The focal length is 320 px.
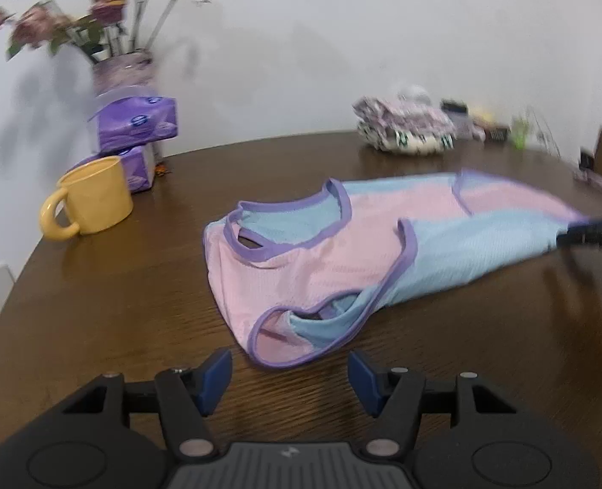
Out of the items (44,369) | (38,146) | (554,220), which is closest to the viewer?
(44,369)

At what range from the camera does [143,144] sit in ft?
1.430

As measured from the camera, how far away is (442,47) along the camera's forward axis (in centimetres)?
71.8

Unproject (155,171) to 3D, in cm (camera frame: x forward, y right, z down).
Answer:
(51.1, -25.6, -13.5)

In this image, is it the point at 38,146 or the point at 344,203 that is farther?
the point at 38,146

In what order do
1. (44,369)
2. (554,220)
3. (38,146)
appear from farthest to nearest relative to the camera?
1. (38,146)
2. (554,220)
3. (44,369)

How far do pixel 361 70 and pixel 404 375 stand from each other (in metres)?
0.785

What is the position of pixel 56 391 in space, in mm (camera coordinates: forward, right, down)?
(156, -174, 99)

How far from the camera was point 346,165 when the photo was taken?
0.508 meters

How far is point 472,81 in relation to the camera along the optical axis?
2.622ft

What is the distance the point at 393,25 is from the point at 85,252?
837 mm

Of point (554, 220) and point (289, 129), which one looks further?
point (289, 129)

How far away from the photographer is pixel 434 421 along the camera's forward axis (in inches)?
5.63

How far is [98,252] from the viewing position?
1.008 ft

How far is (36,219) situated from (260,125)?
0.605 metres

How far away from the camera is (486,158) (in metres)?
0.615

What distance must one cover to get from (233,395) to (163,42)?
686 millimetres

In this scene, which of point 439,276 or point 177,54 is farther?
point 177,54

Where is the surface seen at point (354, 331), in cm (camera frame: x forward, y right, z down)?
(20.1, 3.6, 5.7)

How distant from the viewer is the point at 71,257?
0.305 meters

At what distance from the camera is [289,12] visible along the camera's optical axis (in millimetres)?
580

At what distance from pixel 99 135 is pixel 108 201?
0.391 ft

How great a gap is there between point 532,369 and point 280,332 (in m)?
0.184
